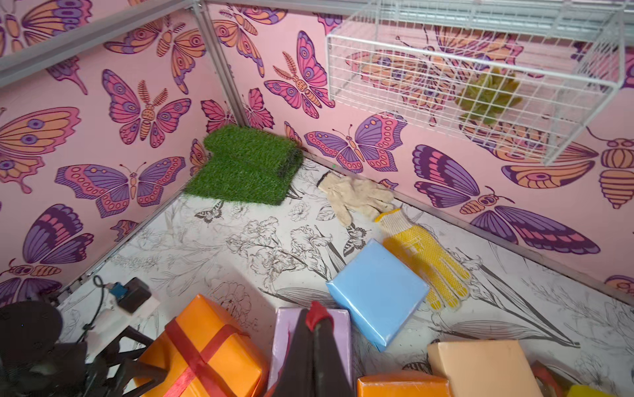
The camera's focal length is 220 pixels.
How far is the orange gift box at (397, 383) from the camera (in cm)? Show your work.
Actual span ~ 13.2 cm
Edges: (357, 383), (448, 383)
Span in the image = 448 - 357 = 91 px
Depth = focal length * actual span / span in the image = 220 * 13.2 / 91 = 31.9 cm
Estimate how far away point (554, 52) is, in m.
0.295
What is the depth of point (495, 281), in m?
0.466
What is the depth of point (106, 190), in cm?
60.5
